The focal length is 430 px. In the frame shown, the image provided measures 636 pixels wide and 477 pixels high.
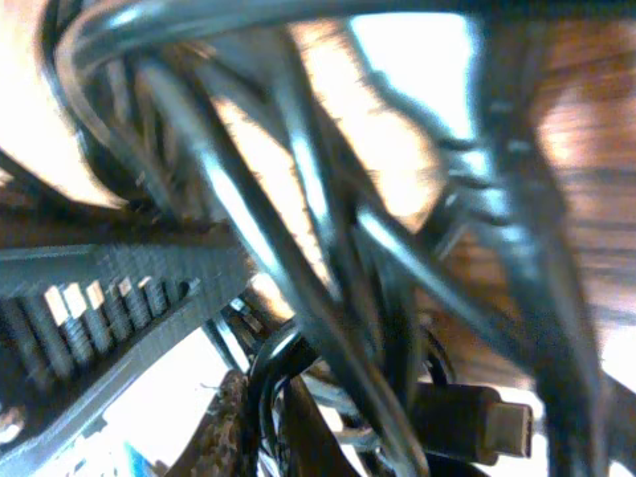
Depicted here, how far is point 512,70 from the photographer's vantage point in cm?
5.7

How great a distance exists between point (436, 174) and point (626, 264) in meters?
0.029

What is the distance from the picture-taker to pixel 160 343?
10.4 cm

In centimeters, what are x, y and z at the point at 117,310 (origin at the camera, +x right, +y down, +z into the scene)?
(-4.6, 1.7, 9.4)

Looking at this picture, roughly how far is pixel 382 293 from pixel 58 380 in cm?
7.4

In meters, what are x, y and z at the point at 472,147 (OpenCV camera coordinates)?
(0.022, -0.013, 0.064)

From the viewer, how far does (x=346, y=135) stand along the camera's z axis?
3.13 inches

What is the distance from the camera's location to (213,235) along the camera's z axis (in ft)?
0.353

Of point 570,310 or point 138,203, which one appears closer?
point 570,310

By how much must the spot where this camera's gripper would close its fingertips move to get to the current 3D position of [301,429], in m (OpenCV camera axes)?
(0.007, -0.005, -0.028)

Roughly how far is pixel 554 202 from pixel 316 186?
3.6 centimetres

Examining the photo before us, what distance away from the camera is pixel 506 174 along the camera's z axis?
0.211ft

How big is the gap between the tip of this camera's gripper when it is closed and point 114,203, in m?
0.062

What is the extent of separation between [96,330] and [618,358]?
0.099 meters

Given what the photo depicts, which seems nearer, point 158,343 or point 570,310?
point 570,310

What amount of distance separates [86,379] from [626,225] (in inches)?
4.13

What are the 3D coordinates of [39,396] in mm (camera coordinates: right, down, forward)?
(-61, 35, 88)

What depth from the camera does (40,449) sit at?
88mm

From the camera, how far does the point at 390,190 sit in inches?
3.16

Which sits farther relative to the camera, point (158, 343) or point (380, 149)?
point (158, 343)

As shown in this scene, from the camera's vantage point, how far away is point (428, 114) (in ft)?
0.215

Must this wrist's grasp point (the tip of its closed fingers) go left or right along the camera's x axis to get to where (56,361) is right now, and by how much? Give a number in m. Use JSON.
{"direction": "left", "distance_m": 0.048}

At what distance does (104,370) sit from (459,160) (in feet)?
0.285

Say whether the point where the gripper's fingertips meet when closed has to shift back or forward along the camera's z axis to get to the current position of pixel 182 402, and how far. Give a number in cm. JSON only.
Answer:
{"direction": "forward", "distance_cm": 16.6}

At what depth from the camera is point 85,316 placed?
3.54 inches
